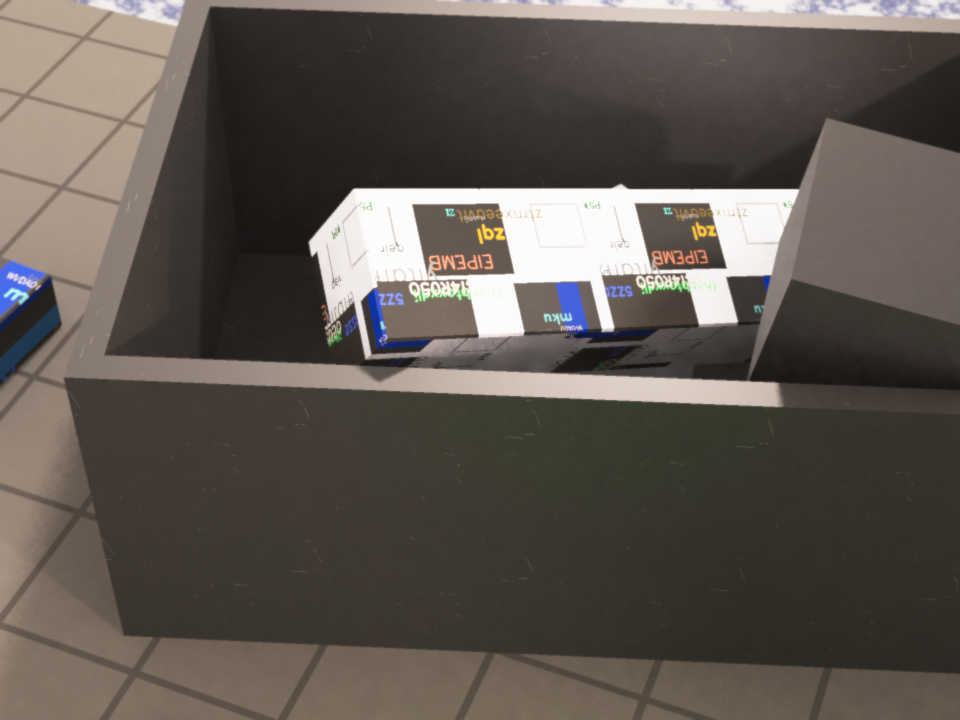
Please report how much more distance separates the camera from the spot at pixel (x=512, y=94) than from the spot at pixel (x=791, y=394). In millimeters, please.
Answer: 158 millimeters behind.
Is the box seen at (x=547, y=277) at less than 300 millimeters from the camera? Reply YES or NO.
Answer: NO
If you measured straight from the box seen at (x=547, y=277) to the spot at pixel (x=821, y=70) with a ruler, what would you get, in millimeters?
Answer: Just about 173 millimeters.
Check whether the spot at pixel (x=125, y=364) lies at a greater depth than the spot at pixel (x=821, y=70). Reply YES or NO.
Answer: NO
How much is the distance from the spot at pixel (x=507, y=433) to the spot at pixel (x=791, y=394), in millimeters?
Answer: It comes to 80 millimeters.
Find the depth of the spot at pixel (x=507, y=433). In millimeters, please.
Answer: 464 millimeters, roughly.
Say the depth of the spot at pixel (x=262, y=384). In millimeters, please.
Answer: Somewhere near 456 millimeters.
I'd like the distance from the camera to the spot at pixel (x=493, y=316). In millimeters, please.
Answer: About 476 millimeters from the camera.
